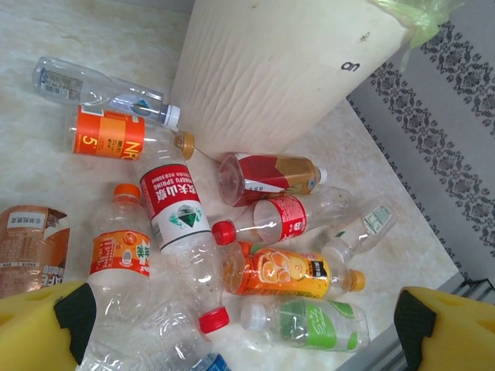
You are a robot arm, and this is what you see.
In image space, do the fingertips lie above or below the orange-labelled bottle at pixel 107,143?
In the frame, the fingertips are below the orange-labelled bottle at pixel 107,143.

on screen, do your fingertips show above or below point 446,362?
The fingertips appear above point 446,362 in the photo.

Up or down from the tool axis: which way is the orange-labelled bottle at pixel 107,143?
To aim directly at the orange-labelled bottle at pixel 107,143, the end effector must shift, in its own frame, down.

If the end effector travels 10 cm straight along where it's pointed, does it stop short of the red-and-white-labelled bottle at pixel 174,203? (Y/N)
Y.

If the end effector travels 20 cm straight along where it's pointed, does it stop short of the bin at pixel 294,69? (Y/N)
Y.

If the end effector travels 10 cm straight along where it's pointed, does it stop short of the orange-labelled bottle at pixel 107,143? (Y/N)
Y.

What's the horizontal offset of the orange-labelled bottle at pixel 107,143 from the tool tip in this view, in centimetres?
Roughly 16.2 cm left for the orange-labelled bottle at pixel 107,143.

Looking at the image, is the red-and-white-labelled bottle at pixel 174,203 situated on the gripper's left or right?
The red-and-white-labelled bottle at pixel 174,203? left.

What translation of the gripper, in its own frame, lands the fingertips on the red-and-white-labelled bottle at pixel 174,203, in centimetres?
In the gripper frame, the offset from the fingertips to the red-and-white-labelled bottle at pixel 174,203 is 7.8 cm left, 9.3 cm down and 22.9 cm forward.

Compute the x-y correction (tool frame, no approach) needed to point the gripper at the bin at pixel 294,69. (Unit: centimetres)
Shift 5.1 cm right and 4.4 cm up.

